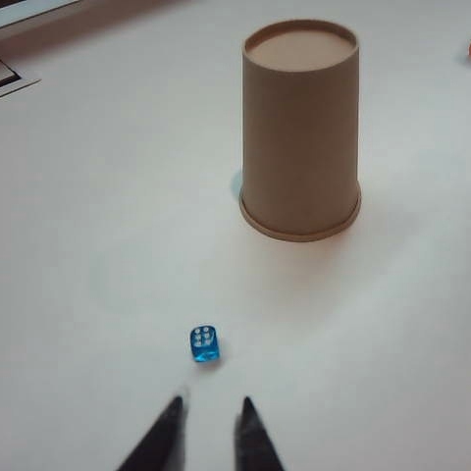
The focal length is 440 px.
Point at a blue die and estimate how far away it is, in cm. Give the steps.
Location: (203, 340)
Edge pixels: (201, 326), (207, 361)
Size in pixels = sqrt((207 - 201)**2 + (361 - 326)**2) = 36 px
Real size ~ 1.5 cm
Distance from the camera = focal length * real size / size in pixels = 440 * 1.5 / 36 = 18.3 cm
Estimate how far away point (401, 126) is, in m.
0.313
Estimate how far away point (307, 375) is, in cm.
19.3
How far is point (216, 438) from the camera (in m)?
0.178
